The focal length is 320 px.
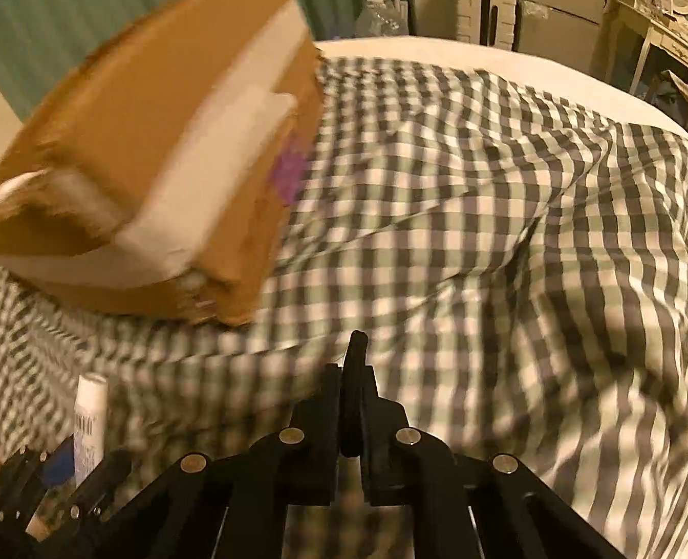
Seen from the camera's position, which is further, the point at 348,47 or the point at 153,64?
the point at 348,47

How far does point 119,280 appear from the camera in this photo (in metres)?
0.139

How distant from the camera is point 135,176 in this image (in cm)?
10.1

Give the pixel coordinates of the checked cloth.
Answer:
[501,205]

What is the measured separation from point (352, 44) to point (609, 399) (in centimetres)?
45.0

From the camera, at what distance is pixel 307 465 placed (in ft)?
0.252

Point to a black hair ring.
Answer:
[356,353]

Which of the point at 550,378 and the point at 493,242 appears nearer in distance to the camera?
the point at 550,378

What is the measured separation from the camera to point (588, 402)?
0.108m

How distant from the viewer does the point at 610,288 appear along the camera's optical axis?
0.114m

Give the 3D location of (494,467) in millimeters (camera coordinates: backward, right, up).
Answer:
(-68, 41, -51)

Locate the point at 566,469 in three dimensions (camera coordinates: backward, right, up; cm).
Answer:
(-8.6, 9.0, -7.5)

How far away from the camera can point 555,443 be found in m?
0.105

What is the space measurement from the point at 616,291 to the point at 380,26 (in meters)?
1.435

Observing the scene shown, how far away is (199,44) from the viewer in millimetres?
115

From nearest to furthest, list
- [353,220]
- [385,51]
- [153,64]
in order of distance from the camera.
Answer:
1. [153,64]
2. [353,220]
3. [385,51]

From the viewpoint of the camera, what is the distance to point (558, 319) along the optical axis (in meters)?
0.119

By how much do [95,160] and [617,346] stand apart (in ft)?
0.772

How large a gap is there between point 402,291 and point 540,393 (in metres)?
0.088
